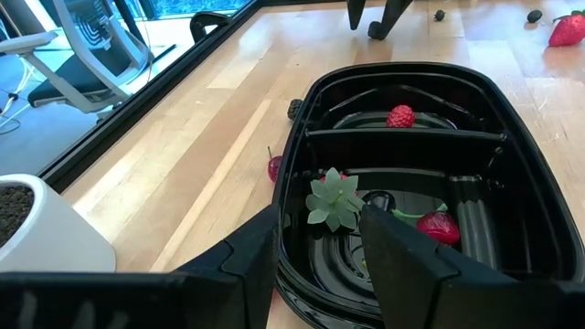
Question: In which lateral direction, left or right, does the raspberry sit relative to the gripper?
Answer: Right.

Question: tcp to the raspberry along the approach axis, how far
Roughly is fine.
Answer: Approximately 17 cm.

